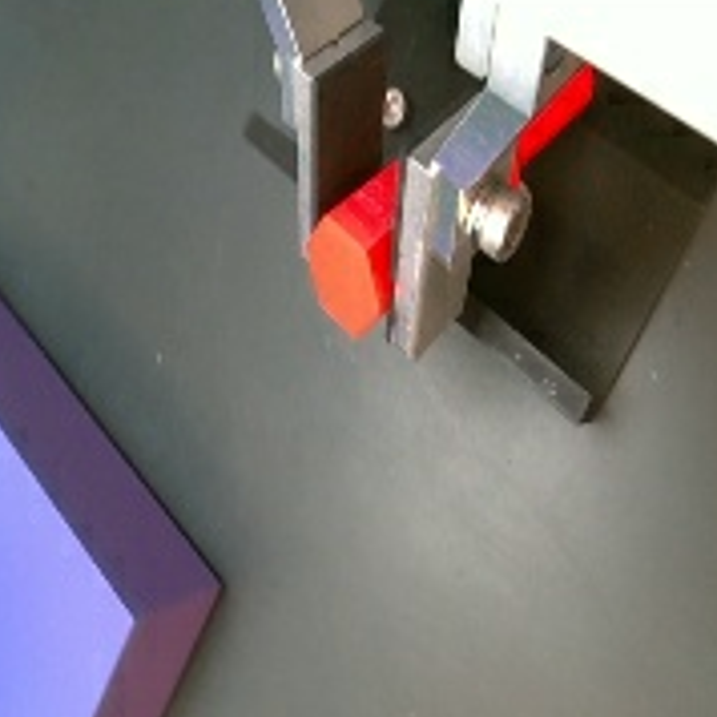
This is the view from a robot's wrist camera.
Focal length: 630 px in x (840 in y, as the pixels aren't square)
> Does the point at (x=78, y=6) or the point at (x=433, y=18) sit farther from the camera?
the point at (x=78, y=6)
> Where along the depth axis is the point at (x=537, y=590), counting from the camera?
The point at (x=537, y=590) sits about 0.205 m away.
> What's the depth of the point at (x=372, y=275) in this frame?
0.144 m, roughly.
> Need the camera-distance difference: the point at (x=569, y=710) minus the point at (x=424, y=304).
By about 0.060 m.
> How much distance separates the camera from the point at (x=352, y=38)?
About 0.140 m from the camera.
